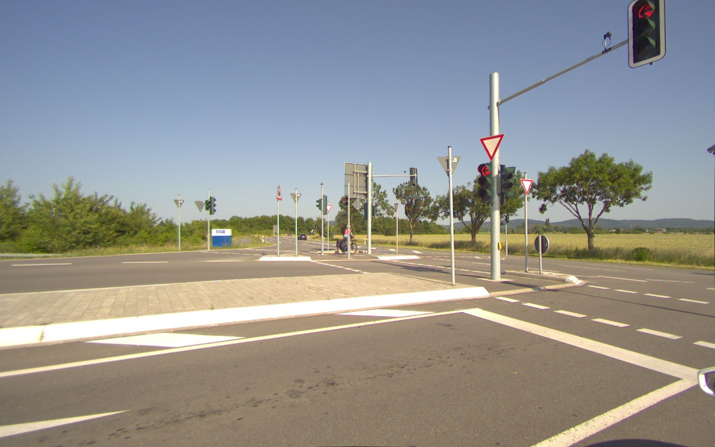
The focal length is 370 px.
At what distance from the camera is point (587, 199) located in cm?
3474

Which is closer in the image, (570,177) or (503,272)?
(503,272)

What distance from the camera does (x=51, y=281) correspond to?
848cm

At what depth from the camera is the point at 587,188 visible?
36.9m

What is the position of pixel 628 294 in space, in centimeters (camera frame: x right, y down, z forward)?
(626, 152, 856)

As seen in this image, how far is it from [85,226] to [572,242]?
4695 cm

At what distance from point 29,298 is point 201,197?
19.6 metres

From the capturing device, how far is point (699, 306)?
737cm

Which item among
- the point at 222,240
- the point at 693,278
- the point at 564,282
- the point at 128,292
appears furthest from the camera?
the point at 222,240

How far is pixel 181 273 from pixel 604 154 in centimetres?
3453

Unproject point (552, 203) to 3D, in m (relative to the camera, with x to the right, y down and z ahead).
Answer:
(19.53, -2.22, 37.35)

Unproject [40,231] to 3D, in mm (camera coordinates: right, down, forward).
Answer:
(-22730, 391, 26091)

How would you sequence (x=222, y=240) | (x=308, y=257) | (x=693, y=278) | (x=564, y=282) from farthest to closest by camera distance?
1. (x=222, y=240)
2. (x=308, y=257)
3. (x=693, y=278)
4. (x=564, y=282)

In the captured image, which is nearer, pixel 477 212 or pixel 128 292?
pixel 128 292

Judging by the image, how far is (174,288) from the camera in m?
7.07

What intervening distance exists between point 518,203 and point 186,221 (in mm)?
44286

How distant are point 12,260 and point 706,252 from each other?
3943 centimetres

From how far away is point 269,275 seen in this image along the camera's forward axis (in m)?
9.95

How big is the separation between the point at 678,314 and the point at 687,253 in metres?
27.8

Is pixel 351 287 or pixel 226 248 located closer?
pixel 351 287

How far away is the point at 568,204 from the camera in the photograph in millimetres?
35115

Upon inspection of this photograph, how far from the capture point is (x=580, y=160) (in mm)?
31992

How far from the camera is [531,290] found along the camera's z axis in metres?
8.74
